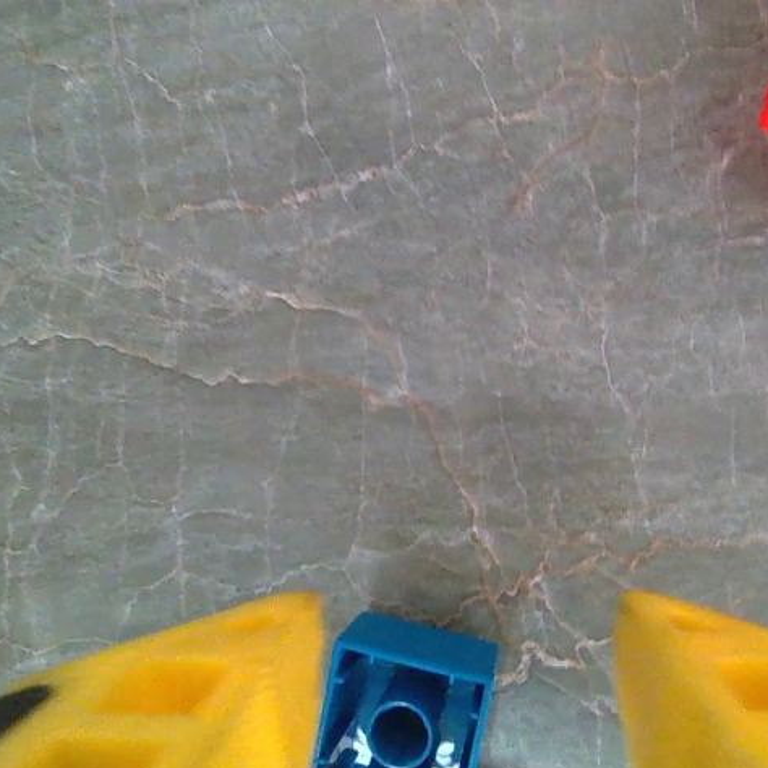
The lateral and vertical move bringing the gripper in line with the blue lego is 1.2 centimeters to the left and 3.5 centimeters down.
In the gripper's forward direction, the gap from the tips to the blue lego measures 1.6 centimeters.
